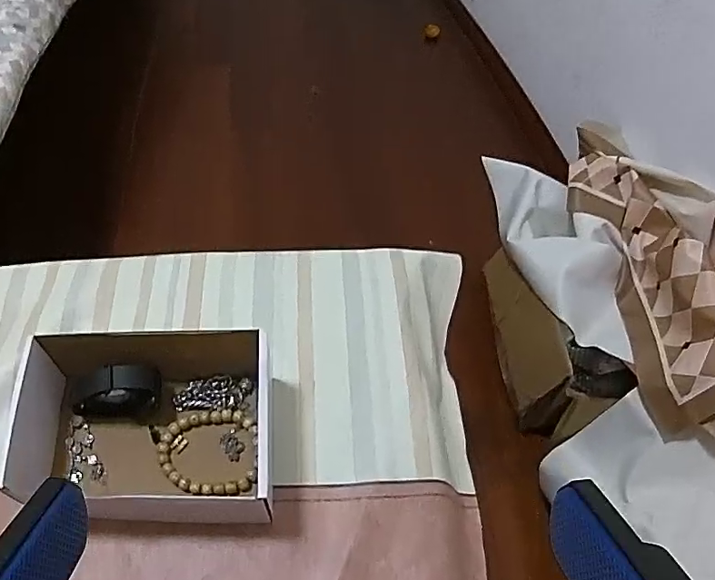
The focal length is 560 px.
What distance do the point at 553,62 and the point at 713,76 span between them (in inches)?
21.81

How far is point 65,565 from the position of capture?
0.09 meters

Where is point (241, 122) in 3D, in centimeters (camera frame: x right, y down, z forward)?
(-28.5, -42.3, 133.8)

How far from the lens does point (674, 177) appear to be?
777 millimetres

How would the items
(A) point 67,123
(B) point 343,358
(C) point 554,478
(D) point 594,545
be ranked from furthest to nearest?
1. (A) point 67,123
2. (C) point 554,478
3. (B) point 343,358
4. (D) point 594,545

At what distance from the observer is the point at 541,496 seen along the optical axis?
2.719ft

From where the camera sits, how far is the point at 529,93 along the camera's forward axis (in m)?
1.34

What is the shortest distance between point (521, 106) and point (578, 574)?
1444 mm

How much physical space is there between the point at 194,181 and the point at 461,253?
60.7 centimetres

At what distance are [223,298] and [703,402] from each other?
0.60 meters

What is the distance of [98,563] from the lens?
1.097ft

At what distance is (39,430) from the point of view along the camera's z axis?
0.36 meters

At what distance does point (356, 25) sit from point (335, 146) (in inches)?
25.09

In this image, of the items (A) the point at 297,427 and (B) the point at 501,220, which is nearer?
(A) the point at 297,427

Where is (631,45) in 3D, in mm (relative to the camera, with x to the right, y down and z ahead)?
(505, -449, 866)

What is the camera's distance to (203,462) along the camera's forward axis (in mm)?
387

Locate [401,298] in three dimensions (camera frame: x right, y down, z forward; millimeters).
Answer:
(38, 7, 490)

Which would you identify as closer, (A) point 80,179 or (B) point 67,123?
(A) point 80,179

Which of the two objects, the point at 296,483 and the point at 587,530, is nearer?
the point at 587,530

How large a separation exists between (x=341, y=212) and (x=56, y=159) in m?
0.74

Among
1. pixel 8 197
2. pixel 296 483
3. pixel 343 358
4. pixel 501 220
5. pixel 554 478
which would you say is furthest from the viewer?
pixel 8 197

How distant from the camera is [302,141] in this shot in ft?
4.29

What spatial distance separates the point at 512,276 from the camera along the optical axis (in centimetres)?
88.7
